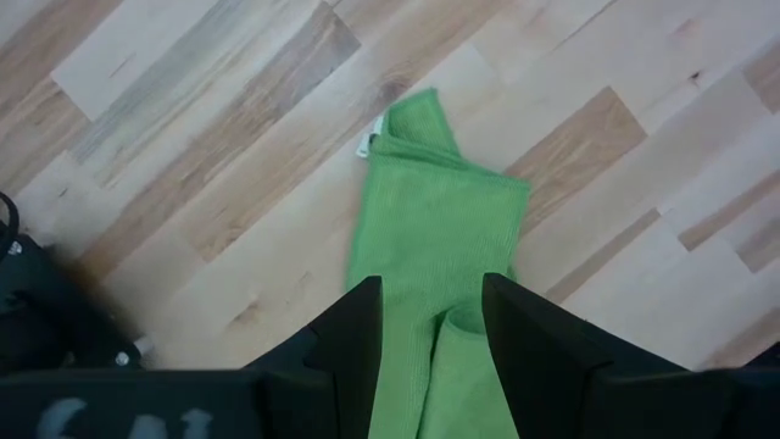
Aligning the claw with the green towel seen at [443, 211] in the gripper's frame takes 0.023 m to the right and 0.030 m down.
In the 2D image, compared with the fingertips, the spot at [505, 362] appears lower.
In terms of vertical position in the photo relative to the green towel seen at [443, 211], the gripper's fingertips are further down.
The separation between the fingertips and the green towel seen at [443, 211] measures 0.166 m.
